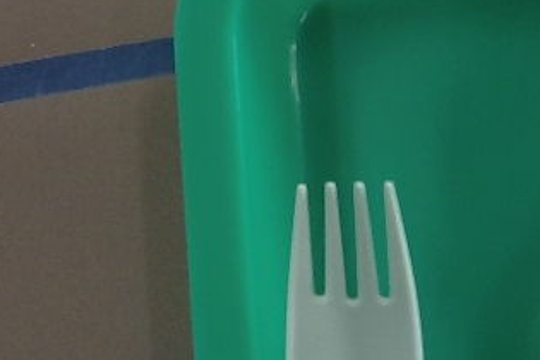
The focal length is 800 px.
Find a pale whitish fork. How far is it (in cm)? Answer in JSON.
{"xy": [354, 345], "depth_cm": 14.6}
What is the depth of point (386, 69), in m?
0.202
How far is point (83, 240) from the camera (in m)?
0.214
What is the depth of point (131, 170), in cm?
21.3
